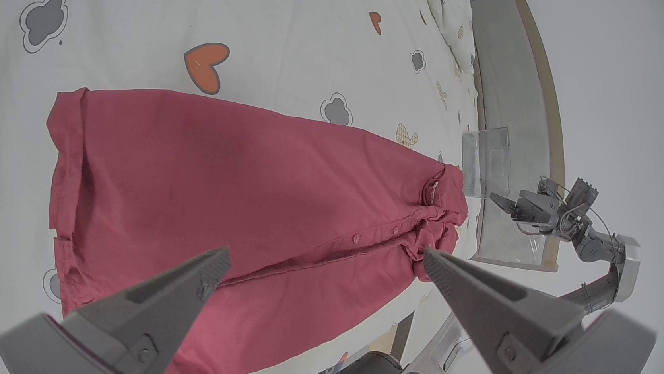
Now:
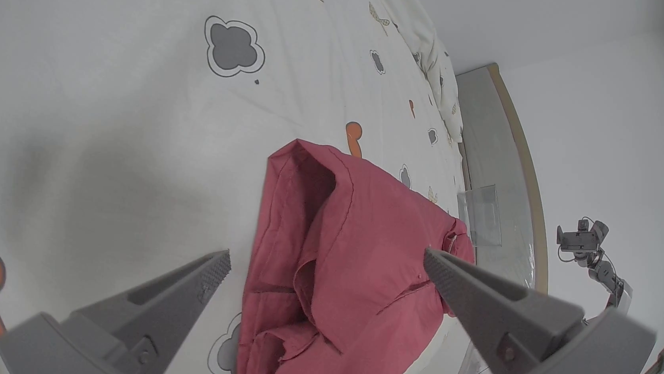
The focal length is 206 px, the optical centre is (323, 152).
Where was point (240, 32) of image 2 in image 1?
[53, 1]
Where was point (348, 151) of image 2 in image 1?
[188, 83]
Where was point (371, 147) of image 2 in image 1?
[245, 74]
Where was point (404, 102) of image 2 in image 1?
[359, 13]
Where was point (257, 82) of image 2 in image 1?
[61, 43]
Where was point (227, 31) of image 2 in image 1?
[43, 8]
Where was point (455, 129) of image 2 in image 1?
[463, 57]
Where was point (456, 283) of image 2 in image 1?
on the gripper
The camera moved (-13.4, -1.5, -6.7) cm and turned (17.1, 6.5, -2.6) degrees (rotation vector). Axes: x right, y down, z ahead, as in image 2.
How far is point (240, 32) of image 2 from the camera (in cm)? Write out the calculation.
Match in image 1: (53, 1)
Lens distortion: too large to triangulate
Depth by eye ≈ 12.3 cm
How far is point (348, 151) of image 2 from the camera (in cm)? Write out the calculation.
Match in image 1: (188, 83)
Lens distortion: too large to triangulate
Depth by eye ≈ 19.3 cm
